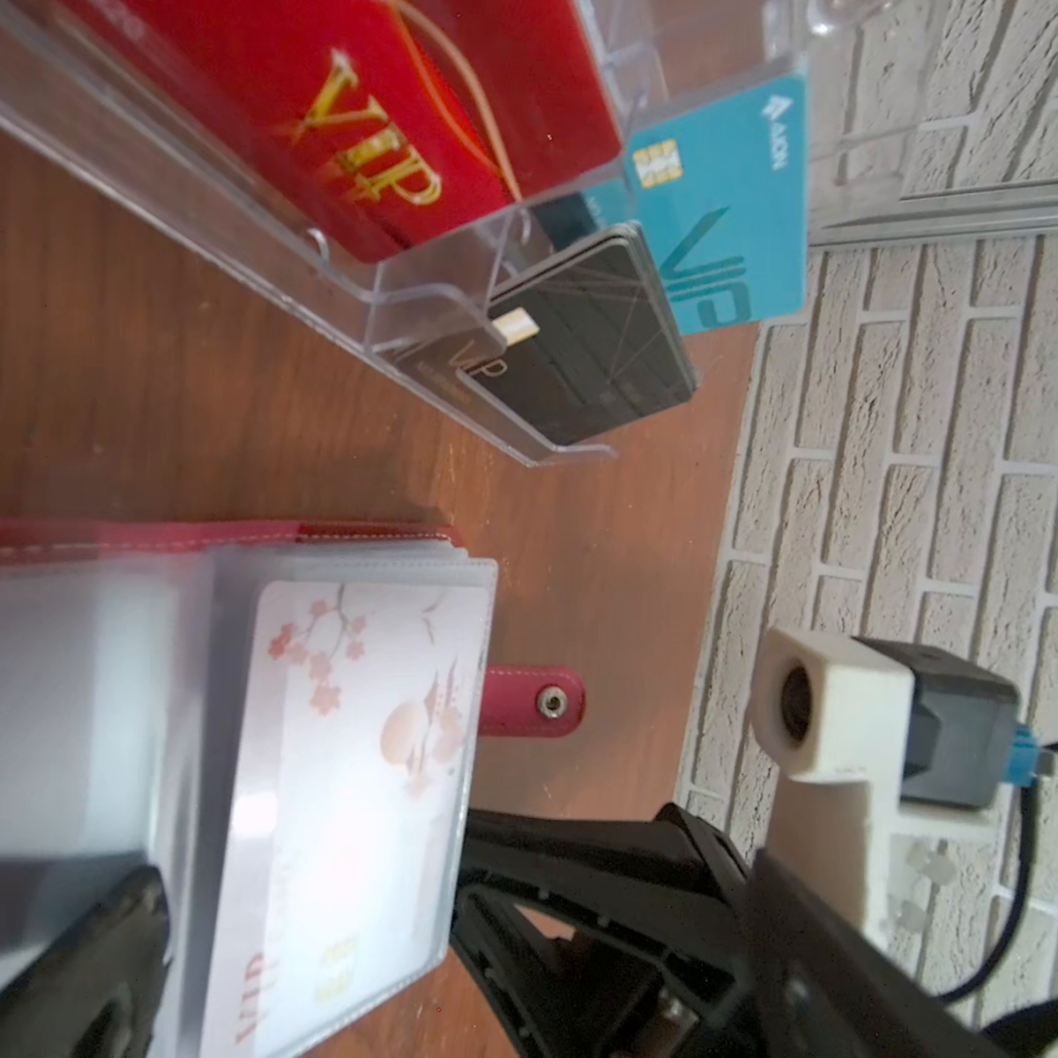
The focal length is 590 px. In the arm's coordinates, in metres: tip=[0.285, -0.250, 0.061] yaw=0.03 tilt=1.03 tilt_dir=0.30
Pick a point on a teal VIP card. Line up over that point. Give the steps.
Teal VIP card: pixel (716, 170)
Where the gripper would land: (319, 830)
Gap right in the image ≈ 0.074 m
Gap up in the image ≈ 0.114 m
Image right, in the arm's axes = (cos(yaw), sin(yaw)) = (cos(0.03), sin(0.03)) = (1.000, 0.030)
Image up, in the arm's axes = (-sin(yaw), cos(yaw)) = (-0.030, 1.000)
Move = gap right × image right + gap up × image up = 0.074 × (1.000, 0.030) + 0.114 × (-0.030, 1.000) = (0.071, 0.116) m
Target = tip + move = (0.285, -0.250) + (0.071, 0.116) = (0.356, -0.134) m
Distance to move = √(0.071² + 0.116²) = 0.136 m
Lined up to begin with (within 0.02 m)? 0.136 ≥ 0.02, so no
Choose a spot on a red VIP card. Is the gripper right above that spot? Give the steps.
Red VIP card: pixel (405, 119)
Where the gripper would land: (319, 830)
Gap right in the image ≈ 0.013 m
Gap up in the image ≈ 0.110 m
Image right, in the arm's axes = (cos(yaw), sin(yaw)) = (cos(0.03), sin(0.03)) = (1.000, 0.030)
Image up, in the arm's axes = (-sin(yaw), cos(yaw)) = (-0.030, 1.000)
Move = gap right × image right + gap up × image up = 0.013 × (1.000, 0.030) + 0.110 × (-0.030, 1.000) = (0.010, 0.110) m
Target = tip + move = (0.285, -0.250) + (0.010, 0.110) = (0.295, -0.140) m
Distance to move = √(0.010² + 0.110²) = 0.110 m
Lined up (within 0.02 m)? 0.110 ≥ 0.02, so no
